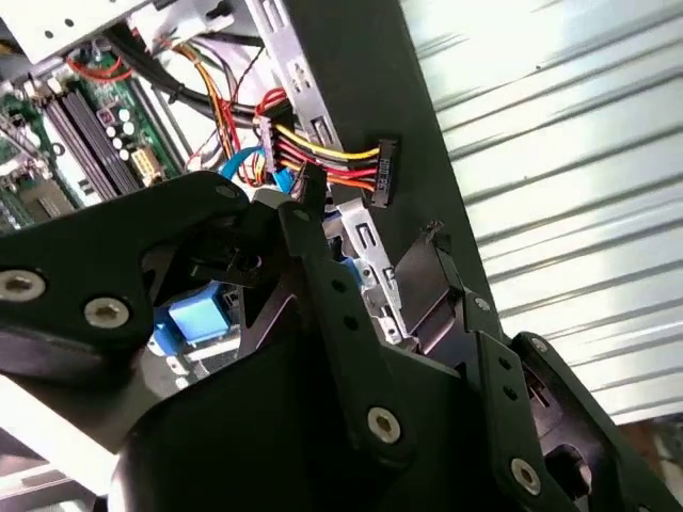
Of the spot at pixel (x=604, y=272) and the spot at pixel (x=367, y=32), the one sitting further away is the spot at pixel (x=604, y=272).
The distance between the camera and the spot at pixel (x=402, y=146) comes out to 16 centimeters.
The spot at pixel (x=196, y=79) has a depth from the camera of 32 centimeters.
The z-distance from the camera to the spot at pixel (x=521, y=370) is 9 centimeters.
